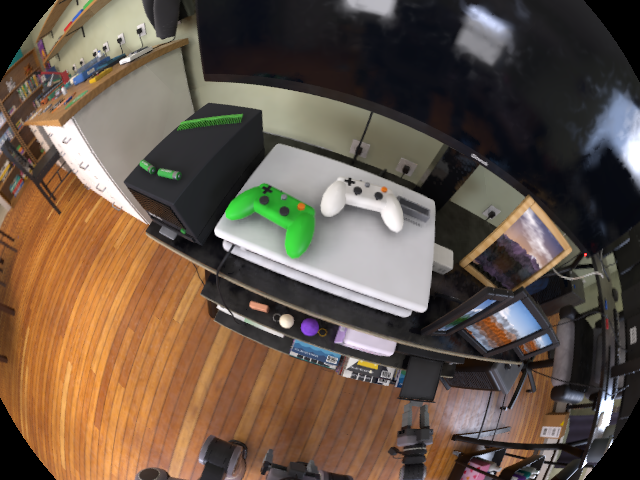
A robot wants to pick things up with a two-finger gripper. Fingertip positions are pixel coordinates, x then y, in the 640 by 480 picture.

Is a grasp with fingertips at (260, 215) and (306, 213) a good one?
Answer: No

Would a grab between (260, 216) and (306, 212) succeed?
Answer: No

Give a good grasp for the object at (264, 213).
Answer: [[265, 230], [294, 196]]

